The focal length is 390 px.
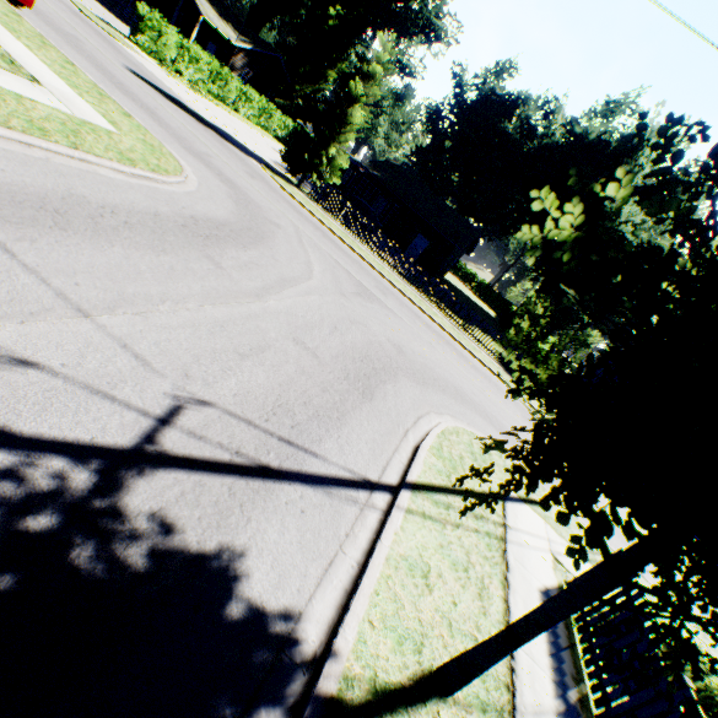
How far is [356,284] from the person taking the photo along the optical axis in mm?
14923

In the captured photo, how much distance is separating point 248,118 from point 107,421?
44504 mm

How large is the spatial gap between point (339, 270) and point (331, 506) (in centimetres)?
1113

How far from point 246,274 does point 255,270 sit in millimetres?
584

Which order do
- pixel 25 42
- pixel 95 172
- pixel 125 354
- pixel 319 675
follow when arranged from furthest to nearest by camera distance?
1. pixel 25 42
2. pixel 95 172
3. pixel 125 354
4. pixel 319 675

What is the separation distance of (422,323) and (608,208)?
24011 millimetres

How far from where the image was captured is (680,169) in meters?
36.4

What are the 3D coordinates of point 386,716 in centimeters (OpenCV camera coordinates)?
(23, 299, 326)

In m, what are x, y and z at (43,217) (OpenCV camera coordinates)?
(-4.53, -2.03, 5.63)

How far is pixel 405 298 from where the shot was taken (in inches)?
761

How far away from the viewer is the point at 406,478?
638 cm

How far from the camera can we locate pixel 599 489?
2611 millimetres

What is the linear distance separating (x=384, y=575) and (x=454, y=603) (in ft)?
3.69

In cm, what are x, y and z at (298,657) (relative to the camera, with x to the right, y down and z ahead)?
(-51, 252, 329)

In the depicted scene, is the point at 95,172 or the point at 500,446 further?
the point at 95,172

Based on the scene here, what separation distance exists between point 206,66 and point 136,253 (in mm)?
32641

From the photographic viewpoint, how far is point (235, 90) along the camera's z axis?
33.9 metres

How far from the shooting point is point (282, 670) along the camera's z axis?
123 inches

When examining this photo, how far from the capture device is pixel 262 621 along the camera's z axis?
3318 millimetres

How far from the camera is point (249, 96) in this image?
35218 millimetres

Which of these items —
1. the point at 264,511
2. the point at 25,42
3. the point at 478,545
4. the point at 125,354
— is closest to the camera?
the point at 264,511

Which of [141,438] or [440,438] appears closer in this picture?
[141,438]

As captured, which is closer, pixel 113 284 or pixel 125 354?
pixel 125 354
